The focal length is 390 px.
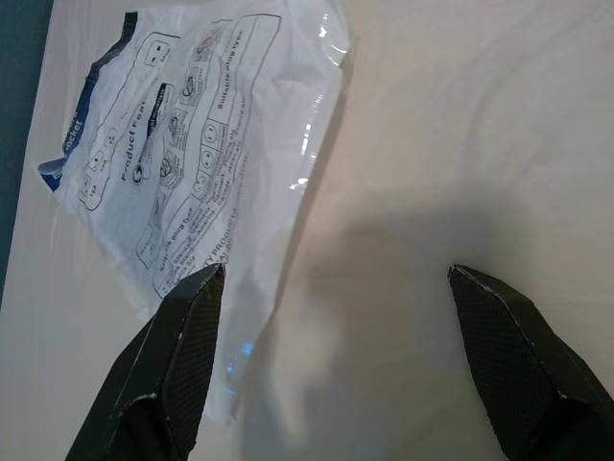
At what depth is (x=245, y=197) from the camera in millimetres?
134

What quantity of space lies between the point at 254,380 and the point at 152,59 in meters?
0.189

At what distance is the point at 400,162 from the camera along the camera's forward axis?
4.51 inches

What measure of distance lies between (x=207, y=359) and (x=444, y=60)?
102 millimetres

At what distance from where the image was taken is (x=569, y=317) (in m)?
0.086

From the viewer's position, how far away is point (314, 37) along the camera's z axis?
0.131 m

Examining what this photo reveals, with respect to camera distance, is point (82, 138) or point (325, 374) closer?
point (325, 374)

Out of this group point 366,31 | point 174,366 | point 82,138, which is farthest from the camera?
point 82,138

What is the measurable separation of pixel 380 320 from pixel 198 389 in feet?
0.175

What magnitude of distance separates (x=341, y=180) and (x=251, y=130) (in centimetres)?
3.8

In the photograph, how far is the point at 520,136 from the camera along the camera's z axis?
98 millimetres

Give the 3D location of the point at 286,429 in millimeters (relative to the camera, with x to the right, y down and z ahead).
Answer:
(-6, 62, 118)

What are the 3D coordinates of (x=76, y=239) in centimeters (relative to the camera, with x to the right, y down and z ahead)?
(-14.1, 0.8, 23.9)

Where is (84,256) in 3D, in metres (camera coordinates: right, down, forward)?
(-0.129, 0.018, 0.227)

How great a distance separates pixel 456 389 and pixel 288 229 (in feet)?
0.206

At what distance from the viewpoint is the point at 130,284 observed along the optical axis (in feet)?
0.608

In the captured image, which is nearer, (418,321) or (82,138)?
(418,321)

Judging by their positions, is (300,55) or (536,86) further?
(300,55)

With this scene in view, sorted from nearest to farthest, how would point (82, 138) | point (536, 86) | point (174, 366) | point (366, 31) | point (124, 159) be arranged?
point (174, 366)
point (536, 86)
point (366, 31)
point (124, 159)
point (82, 138)

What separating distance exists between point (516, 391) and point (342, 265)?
0.190 ft

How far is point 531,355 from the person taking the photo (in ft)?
0.229

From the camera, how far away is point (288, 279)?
0.129 m

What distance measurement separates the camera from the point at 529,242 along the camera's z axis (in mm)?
94
